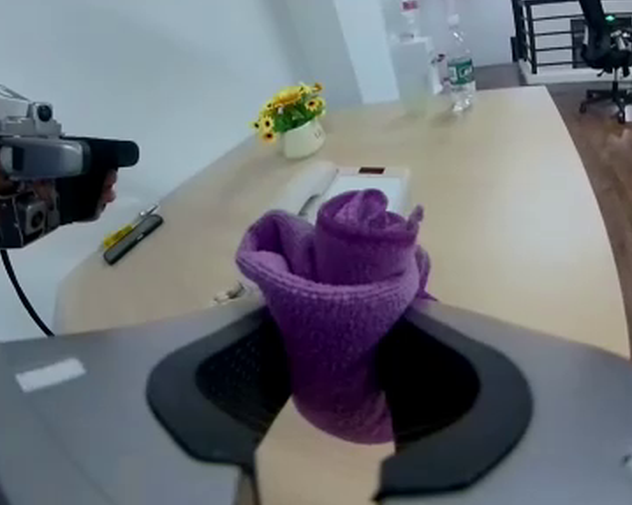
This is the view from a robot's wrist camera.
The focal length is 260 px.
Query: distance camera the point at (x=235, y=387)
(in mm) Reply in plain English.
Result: About 81 mm.
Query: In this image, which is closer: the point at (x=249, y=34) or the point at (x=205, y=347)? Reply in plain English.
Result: That would be the point at (x=205, y=347).
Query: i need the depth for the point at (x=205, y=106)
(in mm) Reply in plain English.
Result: I'd estimate 804 mm.
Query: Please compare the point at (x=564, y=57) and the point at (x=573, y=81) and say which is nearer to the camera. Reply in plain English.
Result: Looks like the point at (x=573, y=81).
